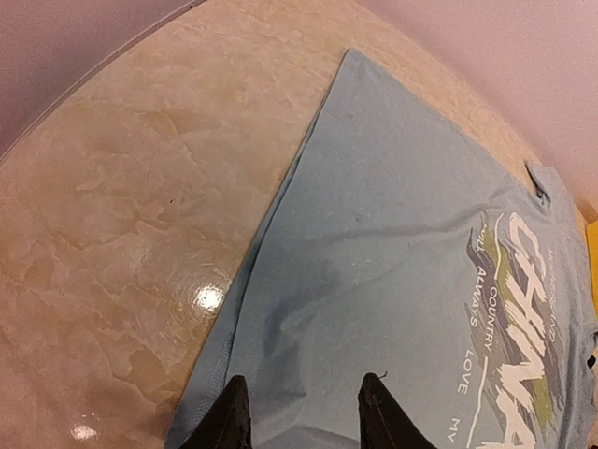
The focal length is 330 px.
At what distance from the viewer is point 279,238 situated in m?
0.248

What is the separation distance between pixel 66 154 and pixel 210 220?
12.7 centimetres

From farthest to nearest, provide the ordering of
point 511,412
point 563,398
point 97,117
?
point 563,398 → point 511,412 → point 97,117

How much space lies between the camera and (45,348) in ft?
0.513

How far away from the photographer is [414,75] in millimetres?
417

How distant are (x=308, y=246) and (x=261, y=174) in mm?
69

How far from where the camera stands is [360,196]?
292mm

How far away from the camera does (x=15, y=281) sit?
161 mm

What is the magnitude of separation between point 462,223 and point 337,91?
0.198 meters

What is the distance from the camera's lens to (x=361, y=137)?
0.321 metres

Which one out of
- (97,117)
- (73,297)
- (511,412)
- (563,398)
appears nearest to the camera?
(73,297)

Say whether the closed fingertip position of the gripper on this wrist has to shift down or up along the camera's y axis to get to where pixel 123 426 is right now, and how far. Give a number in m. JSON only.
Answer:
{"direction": "down", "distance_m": 0.075}

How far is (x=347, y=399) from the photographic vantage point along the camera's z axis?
0.718 ft

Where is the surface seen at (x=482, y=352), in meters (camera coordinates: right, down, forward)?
(0.186, 0.129, 0.284)

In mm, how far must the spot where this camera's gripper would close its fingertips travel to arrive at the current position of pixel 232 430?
31

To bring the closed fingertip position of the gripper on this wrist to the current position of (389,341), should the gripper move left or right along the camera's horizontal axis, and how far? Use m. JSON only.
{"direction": "right", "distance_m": 0.071}

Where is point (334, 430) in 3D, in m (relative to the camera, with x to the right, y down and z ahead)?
(0.025, 0.148, 0.206)

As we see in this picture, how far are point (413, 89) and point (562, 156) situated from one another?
0.409 metres

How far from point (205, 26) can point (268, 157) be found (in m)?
0.179

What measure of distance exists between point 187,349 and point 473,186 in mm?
361

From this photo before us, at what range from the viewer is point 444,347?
26.8 cm

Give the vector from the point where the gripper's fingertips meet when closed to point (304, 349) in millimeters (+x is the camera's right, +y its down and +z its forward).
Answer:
(2, 37, 128)

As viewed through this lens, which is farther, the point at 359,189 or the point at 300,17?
the point at 300,17

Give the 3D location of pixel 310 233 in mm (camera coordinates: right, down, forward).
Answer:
(9, 6, 259)

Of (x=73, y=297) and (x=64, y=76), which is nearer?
(x=73, y=297)

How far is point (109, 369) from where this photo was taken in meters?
0.170
